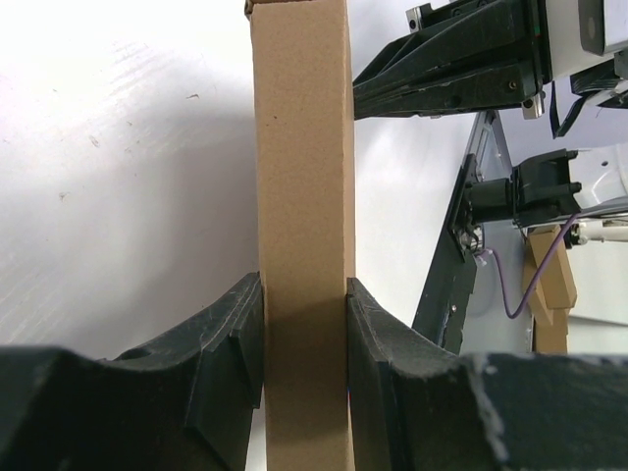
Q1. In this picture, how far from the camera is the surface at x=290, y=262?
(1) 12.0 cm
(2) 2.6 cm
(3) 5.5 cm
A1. (1)

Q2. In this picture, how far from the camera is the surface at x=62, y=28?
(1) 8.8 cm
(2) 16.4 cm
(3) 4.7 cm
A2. (2)

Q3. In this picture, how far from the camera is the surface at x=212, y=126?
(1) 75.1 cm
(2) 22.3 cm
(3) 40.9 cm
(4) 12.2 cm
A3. (2)

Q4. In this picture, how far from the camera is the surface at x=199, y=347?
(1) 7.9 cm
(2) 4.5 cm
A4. (1)

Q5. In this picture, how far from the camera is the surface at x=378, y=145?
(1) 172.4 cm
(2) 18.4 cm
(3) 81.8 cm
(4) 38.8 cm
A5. (4)

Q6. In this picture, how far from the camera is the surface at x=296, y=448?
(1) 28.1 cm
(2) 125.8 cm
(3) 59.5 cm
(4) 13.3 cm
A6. (4)

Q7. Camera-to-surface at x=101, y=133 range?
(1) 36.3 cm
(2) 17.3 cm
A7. (2)

